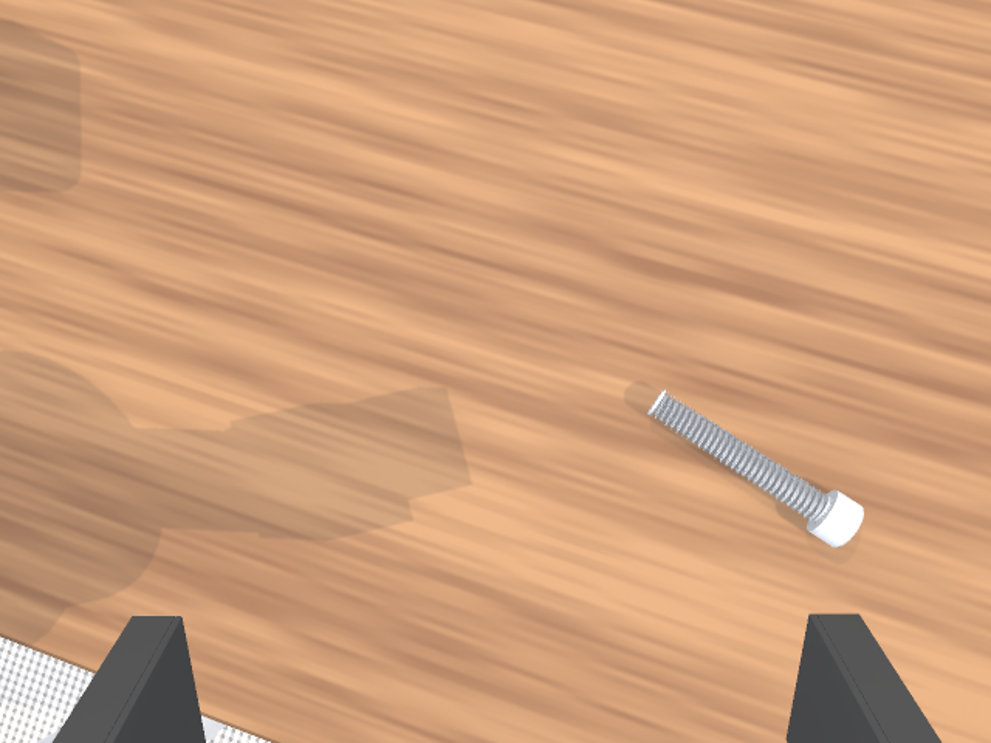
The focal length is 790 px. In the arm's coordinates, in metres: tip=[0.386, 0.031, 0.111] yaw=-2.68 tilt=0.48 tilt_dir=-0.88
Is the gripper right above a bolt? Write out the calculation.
Bolt: pixel (767, 474)
Where the gripper would land: (537, 565)
Offset right in the image ~ 0.058 m
Offset up in the image ~ 0.025 m
Image right, in the arm's axes = (cos(yaw), sin(yaw)) = (cos(-2.68), sin(-2.68)) = (-0.895, -0.445)
Image up, in the arm's axes = (-sin(yaw), cos(yaw)) = (0.445, -0.895)
Move = offset right * image right + offset up * image up = 0.058 * (-0.895, -0.445) + 0.025 * (0.445, -0.895) = (-0.041, -0.048) m
Target = tip + move = (0.386, 0.031) + (-0.041, -0.048) = (0.345, -0.017) m
Distance to move = sqrt((-0.041)**2 + (-0.048)**2) = 0.063 m
Lined up (within 0.02 m)? 0.063 >= 0.02, so no
